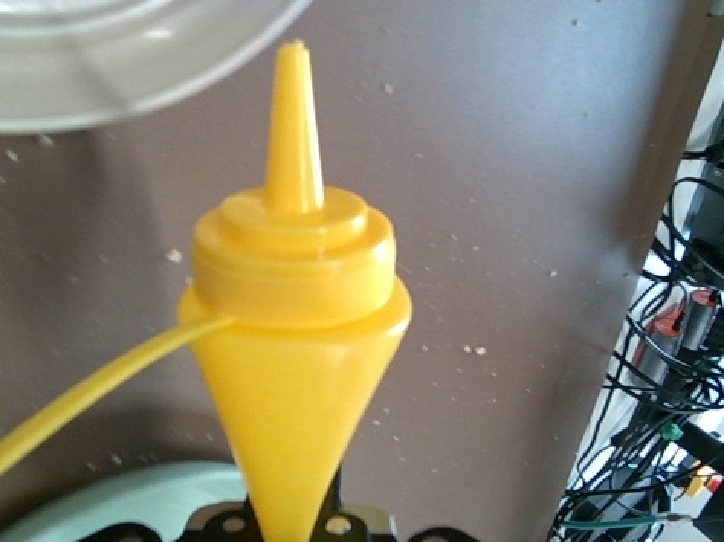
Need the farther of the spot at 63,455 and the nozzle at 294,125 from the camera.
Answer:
The spot at 63,455 is more distant.
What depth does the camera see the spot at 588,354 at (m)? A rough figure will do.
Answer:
Close to 0.56 m.
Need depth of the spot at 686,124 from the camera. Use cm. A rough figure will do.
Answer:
Close to 45 cm.
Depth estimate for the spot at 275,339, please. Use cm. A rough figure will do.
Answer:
It's 10 cm away.
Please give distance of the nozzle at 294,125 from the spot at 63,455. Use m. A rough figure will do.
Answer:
~0.19 m
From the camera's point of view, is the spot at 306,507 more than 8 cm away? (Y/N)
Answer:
Y
